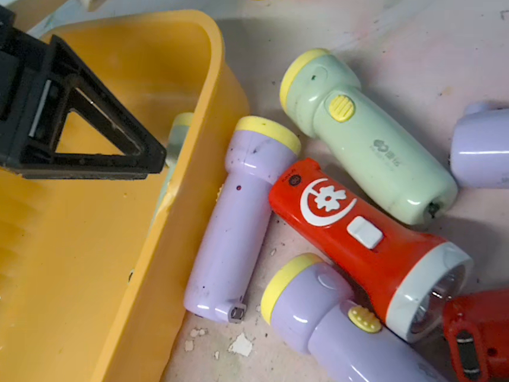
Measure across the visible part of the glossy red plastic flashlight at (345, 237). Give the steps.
Real size ≈ 11.3 cm
Edge pixels: (271, 190), (443, 301)
Size in the image = √((443 - 271)² + (301 - 190)²) = 205 px
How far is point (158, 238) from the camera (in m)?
0.220
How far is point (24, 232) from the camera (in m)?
0.383
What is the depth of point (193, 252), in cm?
25.7
